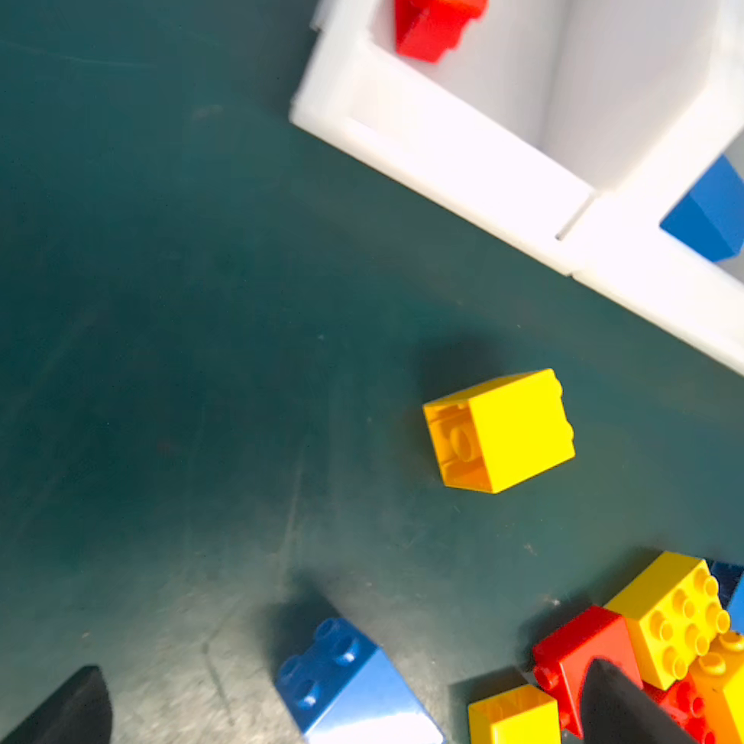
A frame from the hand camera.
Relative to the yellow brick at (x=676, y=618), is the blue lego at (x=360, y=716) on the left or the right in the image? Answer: Left.
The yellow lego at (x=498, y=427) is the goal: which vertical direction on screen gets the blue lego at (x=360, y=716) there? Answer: Up.
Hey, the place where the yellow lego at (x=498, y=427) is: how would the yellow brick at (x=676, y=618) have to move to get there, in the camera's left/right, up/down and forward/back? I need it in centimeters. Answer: Left: 8.8 cm; up: 8.1 cm; back: 3.9 cm.
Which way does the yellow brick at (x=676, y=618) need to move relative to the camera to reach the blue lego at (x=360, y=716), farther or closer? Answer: Closer.
